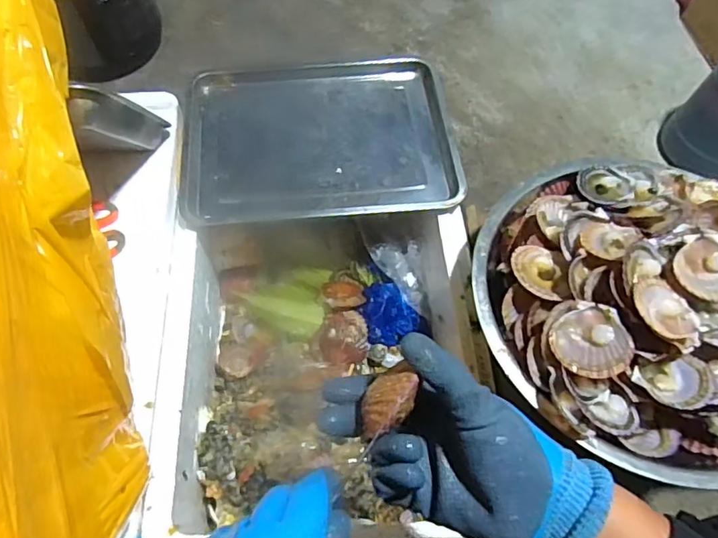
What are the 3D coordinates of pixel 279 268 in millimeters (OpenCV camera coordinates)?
(-138, -1, 892)

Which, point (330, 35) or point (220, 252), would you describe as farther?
point (330, 35)

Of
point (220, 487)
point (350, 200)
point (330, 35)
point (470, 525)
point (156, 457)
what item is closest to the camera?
point (470, 525)

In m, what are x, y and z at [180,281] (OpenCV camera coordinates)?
(-0.238, 0.017, 0.683)

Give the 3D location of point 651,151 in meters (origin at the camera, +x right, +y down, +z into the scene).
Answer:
(0.615, -0.252, 1.179)

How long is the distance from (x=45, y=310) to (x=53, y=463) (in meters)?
0.10

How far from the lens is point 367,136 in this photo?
2.574 feet

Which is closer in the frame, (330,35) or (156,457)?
(156,457)

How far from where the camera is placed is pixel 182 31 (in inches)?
49.36

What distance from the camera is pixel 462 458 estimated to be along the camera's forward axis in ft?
1.09

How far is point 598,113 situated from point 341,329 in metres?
0.85

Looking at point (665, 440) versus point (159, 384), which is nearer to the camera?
point (665, 440)

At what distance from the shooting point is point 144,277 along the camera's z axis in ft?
2.19

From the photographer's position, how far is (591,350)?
53.1cm

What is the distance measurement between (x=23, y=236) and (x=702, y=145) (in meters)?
1.18

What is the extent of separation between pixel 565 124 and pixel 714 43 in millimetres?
394

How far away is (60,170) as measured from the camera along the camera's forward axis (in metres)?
0.36

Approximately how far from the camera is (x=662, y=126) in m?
1.18

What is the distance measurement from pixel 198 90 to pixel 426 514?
2.286ft

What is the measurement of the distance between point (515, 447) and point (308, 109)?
625 millimetres

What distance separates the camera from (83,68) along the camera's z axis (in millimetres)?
1033

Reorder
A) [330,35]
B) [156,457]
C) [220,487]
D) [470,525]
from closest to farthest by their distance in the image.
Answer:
[470,525], [156,457], [220,487], [330,35]

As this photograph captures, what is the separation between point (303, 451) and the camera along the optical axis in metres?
0.66
